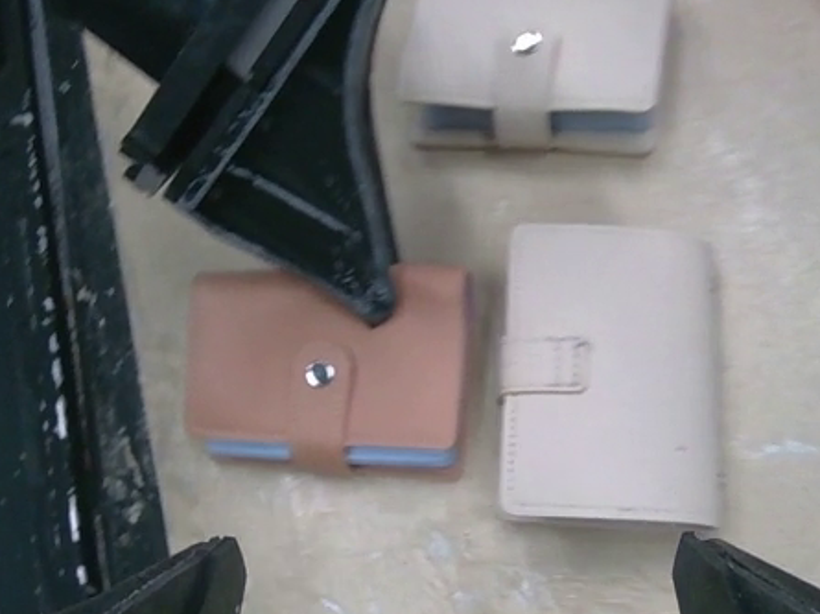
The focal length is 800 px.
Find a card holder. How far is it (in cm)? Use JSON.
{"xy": [321, 395], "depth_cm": 29.3}
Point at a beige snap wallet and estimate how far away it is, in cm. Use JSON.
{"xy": [609, 373], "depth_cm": 27.1}
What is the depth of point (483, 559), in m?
0.290
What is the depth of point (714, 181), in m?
0.318
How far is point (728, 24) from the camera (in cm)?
34.0
